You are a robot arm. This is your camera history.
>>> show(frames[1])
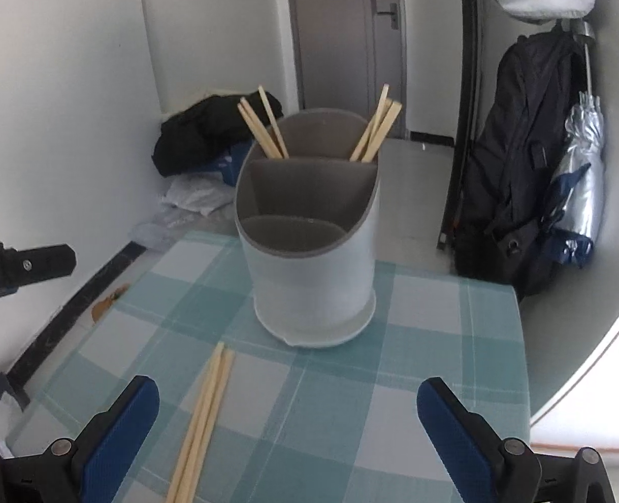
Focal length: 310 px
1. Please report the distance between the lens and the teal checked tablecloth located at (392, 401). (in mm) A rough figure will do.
218
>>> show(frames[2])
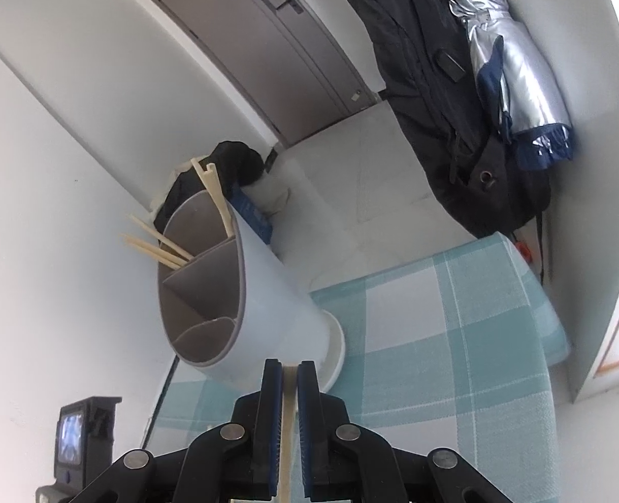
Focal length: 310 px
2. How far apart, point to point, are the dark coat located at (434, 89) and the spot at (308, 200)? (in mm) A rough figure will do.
1316
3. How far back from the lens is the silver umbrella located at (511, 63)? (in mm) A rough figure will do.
197
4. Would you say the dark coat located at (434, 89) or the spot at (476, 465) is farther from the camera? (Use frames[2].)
dark coat located at (434, 89)
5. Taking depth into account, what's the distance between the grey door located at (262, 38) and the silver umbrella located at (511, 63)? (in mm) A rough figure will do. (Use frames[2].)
2290
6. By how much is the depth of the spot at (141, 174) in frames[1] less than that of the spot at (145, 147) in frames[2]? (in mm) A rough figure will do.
265
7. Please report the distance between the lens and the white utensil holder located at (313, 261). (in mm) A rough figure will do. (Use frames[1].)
206
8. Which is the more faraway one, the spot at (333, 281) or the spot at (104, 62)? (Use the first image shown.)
spot at (104, 62)
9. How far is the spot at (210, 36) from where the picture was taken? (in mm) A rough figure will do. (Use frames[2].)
1911
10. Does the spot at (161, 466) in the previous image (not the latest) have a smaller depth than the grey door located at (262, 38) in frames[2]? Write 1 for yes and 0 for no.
1
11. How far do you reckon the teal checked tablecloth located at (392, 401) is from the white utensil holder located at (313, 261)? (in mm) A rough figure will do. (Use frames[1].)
127
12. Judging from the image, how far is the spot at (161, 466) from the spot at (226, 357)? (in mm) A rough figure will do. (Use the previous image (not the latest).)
115
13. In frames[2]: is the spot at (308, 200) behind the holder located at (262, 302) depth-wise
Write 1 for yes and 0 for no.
1
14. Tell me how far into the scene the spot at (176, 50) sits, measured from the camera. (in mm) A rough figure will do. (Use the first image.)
1128
